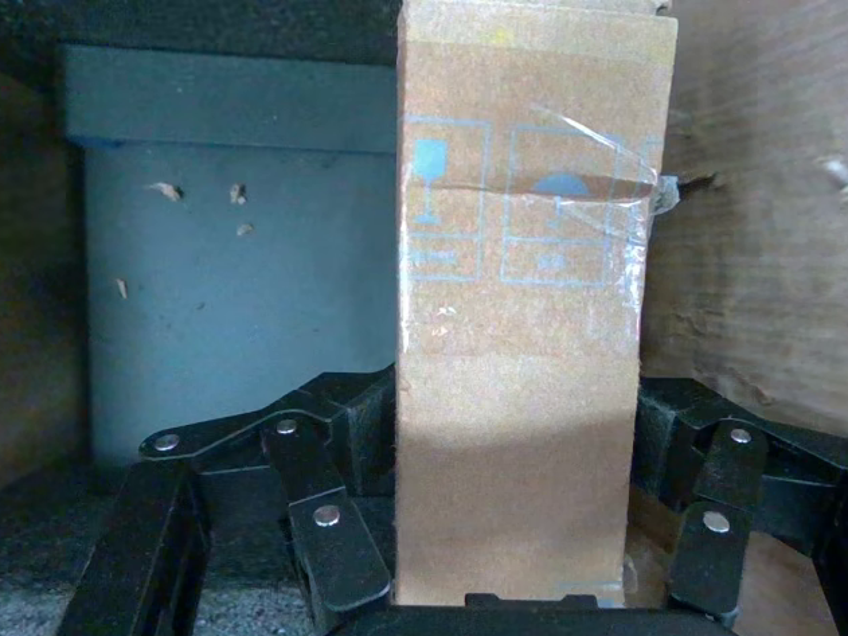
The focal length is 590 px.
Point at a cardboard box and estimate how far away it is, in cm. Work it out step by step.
Position in the image: (532, 77)
Edges: (401, 300), (640, 303)
Size in the image = √((640 - 401)² + (303 - 300)²) = 239 px
Actual size ≈ 5.0 cm
Depth = focal length × actual size / size in the image = 590 × 5.0 / 239 = 12.3 cm
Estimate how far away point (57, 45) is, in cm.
25.2
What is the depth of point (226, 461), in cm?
10.2
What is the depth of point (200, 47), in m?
0.254
